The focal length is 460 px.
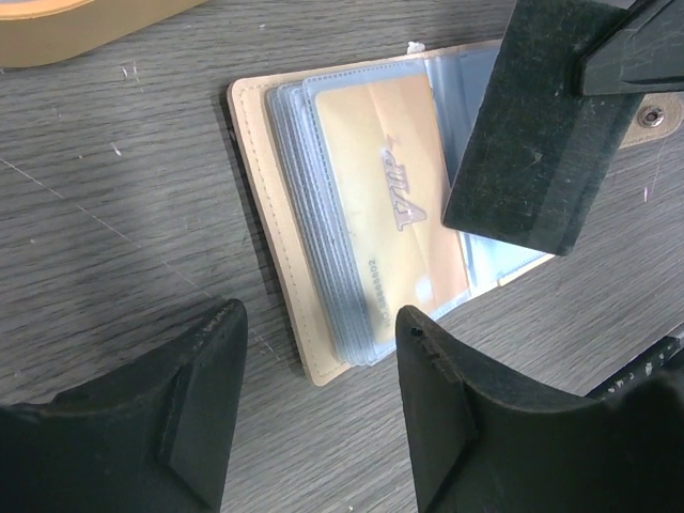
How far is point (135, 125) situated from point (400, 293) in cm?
10.1

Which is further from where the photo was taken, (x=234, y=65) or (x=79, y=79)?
(x=234, y=65)

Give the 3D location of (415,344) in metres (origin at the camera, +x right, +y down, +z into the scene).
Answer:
(0.018, 0.021, 0.111)

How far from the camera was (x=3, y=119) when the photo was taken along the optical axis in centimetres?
11.4

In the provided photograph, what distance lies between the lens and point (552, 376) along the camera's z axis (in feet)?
0.797

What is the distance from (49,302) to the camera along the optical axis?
4.81 inches

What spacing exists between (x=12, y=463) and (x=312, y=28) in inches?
5.98

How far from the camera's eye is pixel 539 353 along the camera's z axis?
23.6 centimetres

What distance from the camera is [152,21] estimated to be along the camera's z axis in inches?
4.93

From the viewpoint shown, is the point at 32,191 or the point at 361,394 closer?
the point at 32,191

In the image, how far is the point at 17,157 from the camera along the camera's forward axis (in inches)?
4.57

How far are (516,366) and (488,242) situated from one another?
0.072 meters

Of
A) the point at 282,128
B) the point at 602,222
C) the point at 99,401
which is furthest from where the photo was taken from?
the point at 602,222

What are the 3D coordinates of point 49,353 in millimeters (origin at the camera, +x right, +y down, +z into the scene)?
(-80, 27, 123)

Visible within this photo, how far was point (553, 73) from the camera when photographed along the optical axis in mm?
161

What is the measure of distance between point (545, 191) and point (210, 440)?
0.143 meters

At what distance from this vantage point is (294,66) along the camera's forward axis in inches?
6.09

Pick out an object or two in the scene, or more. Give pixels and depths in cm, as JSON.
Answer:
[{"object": "holder", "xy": [34, 37], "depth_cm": 9.1}, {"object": "pale gold card", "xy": [387, 203], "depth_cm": 15.9}]
